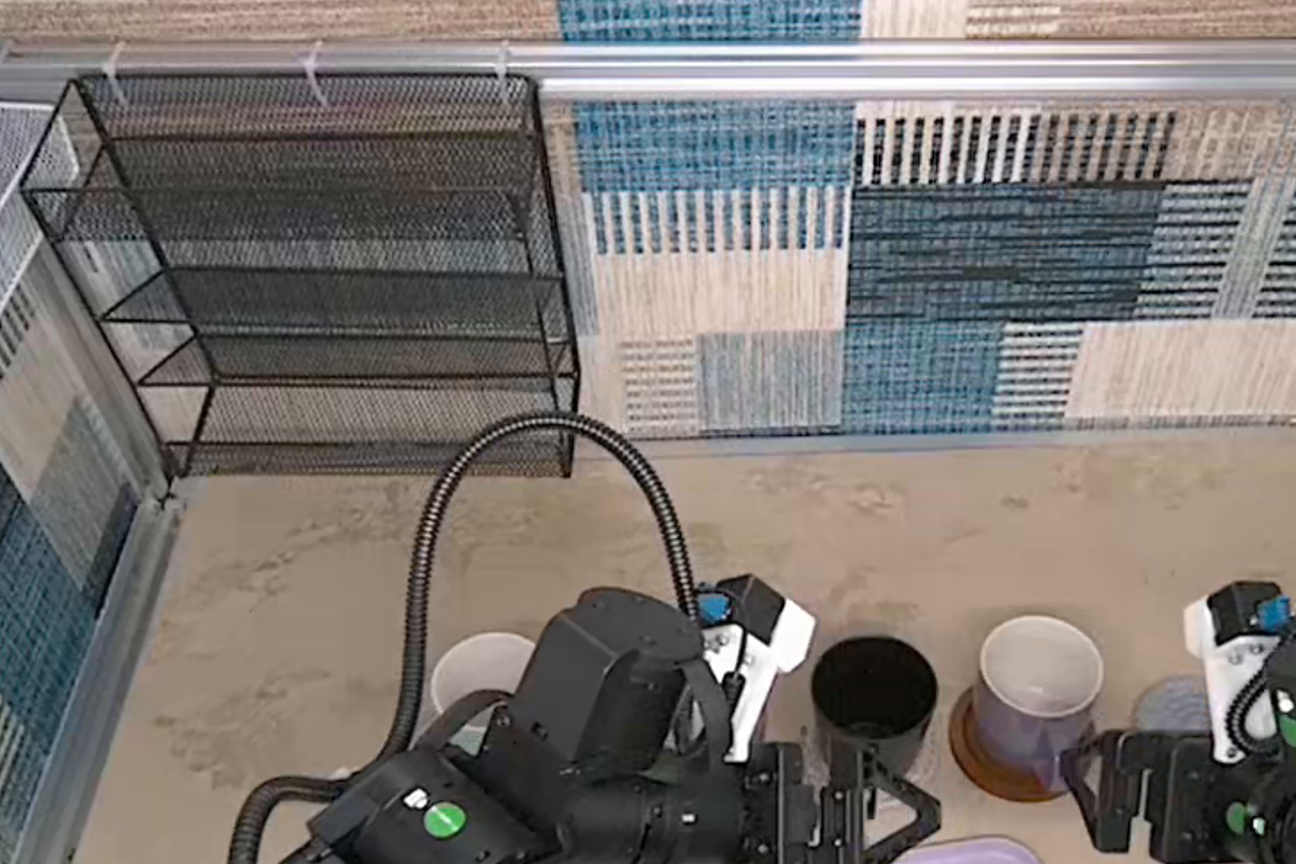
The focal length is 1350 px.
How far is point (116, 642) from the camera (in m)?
1.15
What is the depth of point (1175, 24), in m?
0.97
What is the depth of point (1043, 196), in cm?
108.4
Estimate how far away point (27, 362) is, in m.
1.07
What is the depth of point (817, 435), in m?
1.27
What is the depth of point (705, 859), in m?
0.61
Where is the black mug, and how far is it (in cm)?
(860, 674), 94.2 cm
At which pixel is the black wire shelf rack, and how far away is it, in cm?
(296, 273), 111.4 cm
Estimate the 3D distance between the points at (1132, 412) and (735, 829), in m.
0.79
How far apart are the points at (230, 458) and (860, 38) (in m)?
0.68
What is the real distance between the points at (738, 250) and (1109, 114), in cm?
30.6
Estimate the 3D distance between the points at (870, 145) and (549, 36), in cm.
25.4
